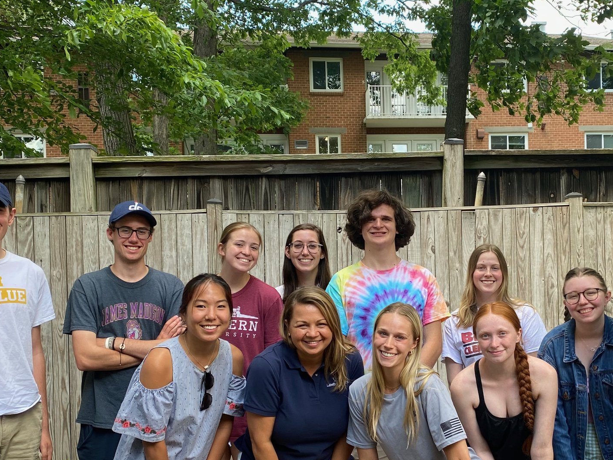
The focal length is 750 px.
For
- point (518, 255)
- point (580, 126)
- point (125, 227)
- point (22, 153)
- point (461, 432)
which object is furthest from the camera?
point (580, 126)

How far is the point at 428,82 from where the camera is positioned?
16499mm

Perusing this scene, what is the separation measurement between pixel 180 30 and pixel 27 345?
900 cm

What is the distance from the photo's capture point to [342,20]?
1515cm

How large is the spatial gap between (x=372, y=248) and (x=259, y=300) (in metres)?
0.65

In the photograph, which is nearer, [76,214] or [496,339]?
[496,339]

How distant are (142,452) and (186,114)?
863 centimetres

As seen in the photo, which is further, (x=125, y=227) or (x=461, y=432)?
(x=125, y=227)

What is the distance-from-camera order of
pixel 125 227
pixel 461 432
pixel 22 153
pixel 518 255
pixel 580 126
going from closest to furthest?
pixel 461 432 < pixel 125 227 < pixel 518 255 < pixel 22 153 < pixel 580 126

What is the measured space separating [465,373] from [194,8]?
7.06 meters

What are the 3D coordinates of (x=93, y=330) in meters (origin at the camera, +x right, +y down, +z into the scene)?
(-0.98, 0.47, 3.55)

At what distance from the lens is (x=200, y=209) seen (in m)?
5.50

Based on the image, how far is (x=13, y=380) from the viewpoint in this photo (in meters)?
3.49

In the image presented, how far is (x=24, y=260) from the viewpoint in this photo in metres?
3.72

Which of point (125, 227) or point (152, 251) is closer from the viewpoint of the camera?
point (125, 227)

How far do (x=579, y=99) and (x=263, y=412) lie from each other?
12364mm

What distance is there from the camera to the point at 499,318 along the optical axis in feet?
10.4

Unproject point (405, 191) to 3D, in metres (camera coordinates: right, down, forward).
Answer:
(0.75, -0.29, 5.63)

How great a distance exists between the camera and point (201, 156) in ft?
18.0

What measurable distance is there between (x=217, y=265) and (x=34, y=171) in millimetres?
1476

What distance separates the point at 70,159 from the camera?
18.0 ft

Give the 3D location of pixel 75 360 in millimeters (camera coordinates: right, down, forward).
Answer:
(-1321, 754, 4435)

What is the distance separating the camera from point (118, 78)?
872 cm
